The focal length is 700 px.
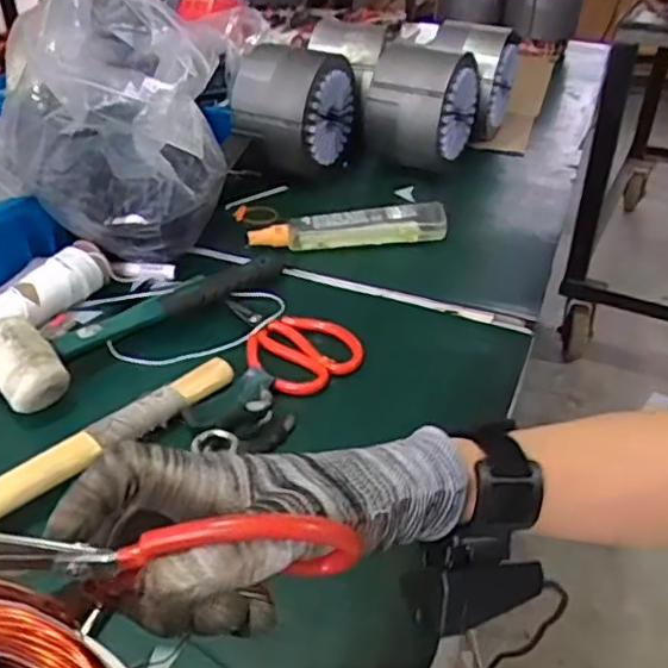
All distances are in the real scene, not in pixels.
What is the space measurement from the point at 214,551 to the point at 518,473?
0.15m

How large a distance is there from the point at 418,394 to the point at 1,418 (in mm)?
330

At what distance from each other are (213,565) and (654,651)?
1155 mm

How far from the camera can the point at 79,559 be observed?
254 mm

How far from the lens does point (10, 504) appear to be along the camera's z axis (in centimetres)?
46.4

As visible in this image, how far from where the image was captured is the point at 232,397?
0.56 metres

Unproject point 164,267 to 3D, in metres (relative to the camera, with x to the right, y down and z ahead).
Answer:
(-0.170, -0.067, 0.710)

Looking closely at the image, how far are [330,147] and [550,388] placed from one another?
1.01 m

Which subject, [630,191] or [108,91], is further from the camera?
[630,191]

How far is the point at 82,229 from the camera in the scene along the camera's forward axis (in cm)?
66.0

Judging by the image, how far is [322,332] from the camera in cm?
63.7

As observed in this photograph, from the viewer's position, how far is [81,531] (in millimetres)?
262

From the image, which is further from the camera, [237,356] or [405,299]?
[405,299]

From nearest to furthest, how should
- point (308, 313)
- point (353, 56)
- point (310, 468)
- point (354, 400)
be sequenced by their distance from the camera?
point (310, 468) < point (354, 400) < point (308, 313) < point (353, 56)

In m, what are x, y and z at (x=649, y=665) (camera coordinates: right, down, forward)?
(0.505, 0.529, 1.130)

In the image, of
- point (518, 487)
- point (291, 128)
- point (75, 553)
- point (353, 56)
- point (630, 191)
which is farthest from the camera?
point (630, 191)

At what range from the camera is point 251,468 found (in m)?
0.29

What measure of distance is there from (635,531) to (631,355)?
157.1cm

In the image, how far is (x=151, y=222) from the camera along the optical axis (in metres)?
0.64

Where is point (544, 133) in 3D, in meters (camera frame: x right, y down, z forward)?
(0.322, -0.306, 1.065)

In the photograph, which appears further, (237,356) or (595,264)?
(595,264)

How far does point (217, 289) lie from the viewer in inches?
26.26

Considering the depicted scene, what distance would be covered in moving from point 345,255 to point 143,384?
0.864ft
